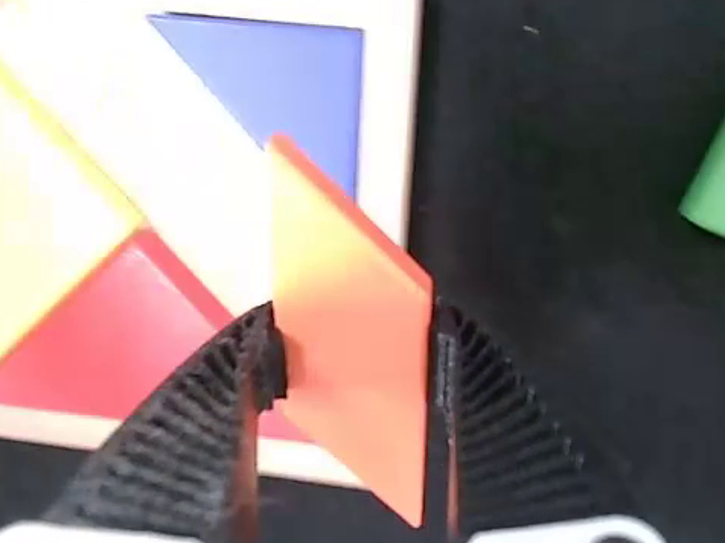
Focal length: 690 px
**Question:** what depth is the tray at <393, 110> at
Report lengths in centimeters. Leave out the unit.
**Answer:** 14.7

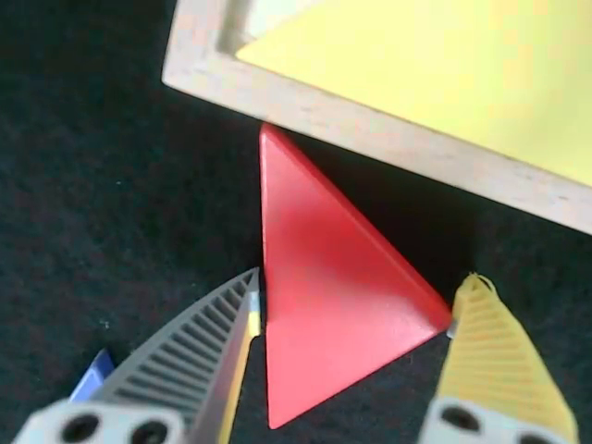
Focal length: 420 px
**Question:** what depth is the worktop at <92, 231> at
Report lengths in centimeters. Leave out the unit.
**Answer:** 11.3

